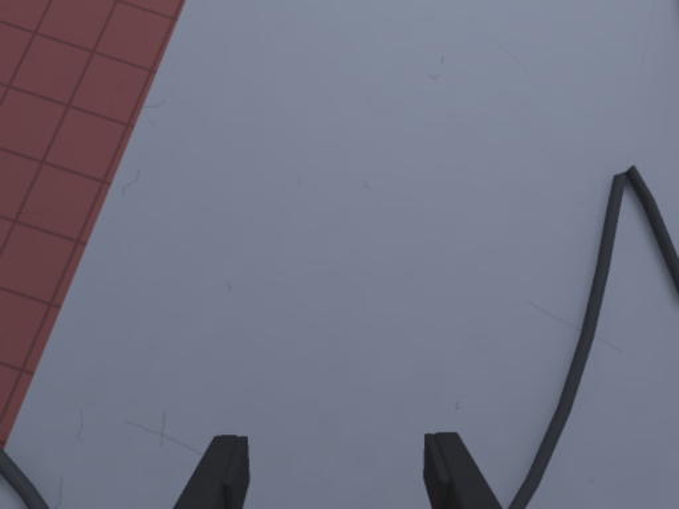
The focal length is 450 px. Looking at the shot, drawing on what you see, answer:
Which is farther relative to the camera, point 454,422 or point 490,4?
point 490,4

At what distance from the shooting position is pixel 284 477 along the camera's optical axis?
14.0cm

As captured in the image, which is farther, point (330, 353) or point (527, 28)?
point (527, 28)

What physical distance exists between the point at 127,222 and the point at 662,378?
185 mm

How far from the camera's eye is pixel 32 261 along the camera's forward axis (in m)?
0.146

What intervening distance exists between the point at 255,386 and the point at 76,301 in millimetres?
63

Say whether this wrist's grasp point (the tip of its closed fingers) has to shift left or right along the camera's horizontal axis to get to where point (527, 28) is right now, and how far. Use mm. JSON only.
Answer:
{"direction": "right", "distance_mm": 71}

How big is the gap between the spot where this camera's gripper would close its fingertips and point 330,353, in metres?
0.046

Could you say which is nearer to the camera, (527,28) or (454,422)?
(454,422)

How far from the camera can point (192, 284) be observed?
0.148 m

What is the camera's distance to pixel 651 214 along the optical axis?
156mm

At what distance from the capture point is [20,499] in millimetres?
135

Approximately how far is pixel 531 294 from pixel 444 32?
0.100m

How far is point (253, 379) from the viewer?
0.144 m

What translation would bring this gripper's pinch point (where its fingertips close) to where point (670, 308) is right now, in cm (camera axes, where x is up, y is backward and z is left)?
(2.7, -5.3, -11.4)

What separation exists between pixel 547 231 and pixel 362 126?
0.074 m

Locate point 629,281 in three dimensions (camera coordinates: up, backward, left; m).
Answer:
(-0.009, -0.156, -0.100)

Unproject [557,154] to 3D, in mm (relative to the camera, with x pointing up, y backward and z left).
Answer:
(36, -162, -78)

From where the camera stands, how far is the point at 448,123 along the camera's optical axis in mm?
161

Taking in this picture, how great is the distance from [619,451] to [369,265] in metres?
0.101

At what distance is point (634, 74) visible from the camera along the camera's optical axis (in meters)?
0.168

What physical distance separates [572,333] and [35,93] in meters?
0.200

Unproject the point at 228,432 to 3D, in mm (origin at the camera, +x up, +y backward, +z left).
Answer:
(-56, -141, 34)

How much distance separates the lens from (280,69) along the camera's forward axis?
0.161 meters
